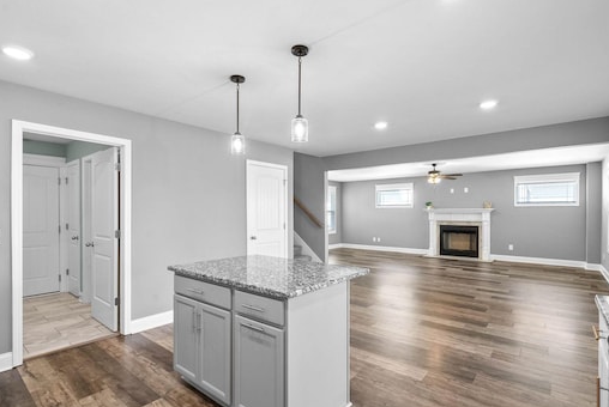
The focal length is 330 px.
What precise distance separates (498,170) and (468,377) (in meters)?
7.25

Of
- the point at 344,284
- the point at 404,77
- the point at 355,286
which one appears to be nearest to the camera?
the point at 344,284

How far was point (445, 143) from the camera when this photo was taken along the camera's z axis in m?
5.01

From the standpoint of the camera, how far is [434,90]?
120 inches

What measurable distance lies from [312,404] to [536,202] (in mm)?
8261

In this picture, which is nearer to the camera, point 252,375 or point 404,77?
point 252,375

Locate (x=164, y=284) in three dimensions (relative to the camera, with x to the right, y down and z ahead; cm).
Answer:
(-163, 96, 392)

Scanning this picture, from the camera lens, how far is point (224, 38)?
7.17 feet

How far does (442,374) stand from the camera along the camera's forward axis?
8.53ft

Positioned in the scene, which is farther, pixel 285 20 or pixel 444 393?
pixel 444 393

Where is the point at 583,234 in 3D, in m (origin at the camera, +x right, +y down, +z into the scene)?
(6.28, 0.69, 7.11)

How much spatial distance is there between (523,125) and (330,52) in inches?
127

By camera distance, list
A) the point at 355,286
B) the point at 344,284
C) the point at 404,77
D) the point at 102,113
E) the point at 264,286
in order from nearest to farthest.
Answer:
the point at 264,286 < the point at 344,284 < the point at 404,77 < the point at 102,113 < the point at 355,286

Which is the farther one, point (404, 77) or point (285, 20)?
point (404, 77)

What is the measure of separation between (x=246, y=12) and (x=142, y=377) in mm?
2740

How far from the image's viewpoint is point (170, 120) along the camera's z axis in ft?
13.2

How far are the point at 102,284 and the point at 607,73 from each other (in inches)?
211

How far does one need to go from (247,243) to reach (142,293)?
155cm

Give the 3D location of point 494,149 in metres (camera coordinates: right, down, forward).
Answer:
(2.69, -0.76, 4.56)

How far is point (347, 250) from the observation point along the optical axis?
1044 cm

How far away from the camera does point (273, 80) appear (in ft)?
9.33

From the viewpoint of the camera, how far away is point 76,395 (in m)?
2.40

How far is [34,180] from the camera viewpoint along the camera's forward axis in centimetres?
511
